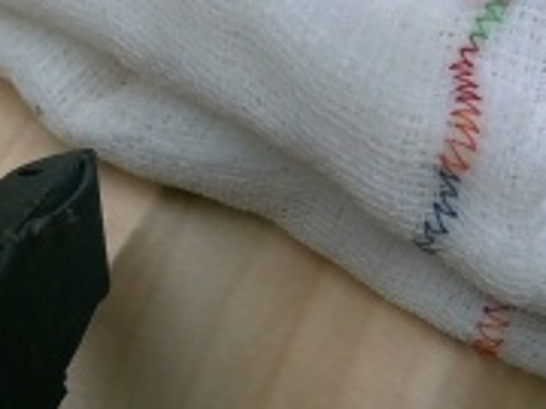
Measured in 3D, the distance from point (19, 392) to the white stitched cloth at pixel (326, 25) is 5.4 cm.
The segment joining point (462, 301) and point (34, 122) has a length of 7.3 cm.
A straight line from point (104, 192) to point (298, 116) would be 3.7 cm long.
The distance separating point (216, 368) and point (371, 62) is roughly 5.1 cm.
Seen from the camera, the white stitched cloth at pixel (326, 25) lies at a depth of 7.9 cm.
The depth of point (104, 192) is 10.3 cm.
